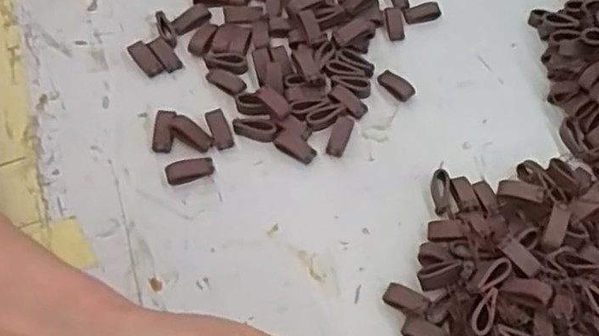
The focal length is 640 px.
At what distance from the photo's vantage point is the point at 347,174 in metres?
0.353

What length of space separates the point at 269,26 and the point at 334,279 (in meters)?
0.163

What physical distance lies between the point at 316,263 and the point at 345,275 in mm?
16

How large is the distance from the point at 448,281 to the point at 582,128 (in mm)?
126

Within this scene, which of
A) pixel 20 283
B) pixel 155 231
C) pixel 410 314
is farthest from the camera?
pixel 155 231

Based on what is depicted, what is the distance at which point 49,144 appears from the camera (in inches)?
14.49

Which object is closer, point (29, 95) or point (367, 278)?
point (367, 278)

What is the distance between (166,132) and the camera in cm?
36.1

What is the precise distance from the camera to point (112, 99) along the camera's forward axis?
0.382 metres

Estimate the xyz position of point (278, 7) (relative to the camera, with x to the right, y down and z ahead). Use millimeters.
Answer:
(-13, -101, 403)

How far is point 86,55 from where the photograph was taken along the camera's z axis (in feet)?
1.304

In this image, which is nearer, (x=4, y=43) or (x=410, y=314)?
(x=410, y=314)

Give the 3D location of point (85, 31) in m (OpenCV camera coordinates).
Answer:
(-0.125, -0.082, 0.405)

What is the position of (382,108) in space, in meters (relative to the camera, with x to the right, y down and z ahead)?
(0.048, -0.035, 0.371)

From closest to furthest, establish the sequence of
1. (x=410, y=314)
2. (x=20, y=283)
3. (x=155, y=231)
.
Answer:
(x=20, y=283), (x=410, y=314), (x=155, y=231)

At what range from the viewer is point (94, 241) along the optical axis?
0.343m

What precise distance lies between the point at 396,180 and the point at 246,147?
85 millimetres

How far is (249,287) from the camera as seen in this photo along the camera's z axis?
1.074ft

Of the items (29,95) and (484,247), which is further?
(29,95)

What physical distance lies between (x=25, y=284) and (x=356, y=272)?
0.472ft

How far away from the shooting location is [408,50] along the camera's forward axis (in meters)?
0.394

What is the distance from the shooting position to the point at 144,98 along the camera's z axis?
38.0 centimetres

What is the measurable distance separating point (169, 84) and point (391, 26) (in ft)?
0.453
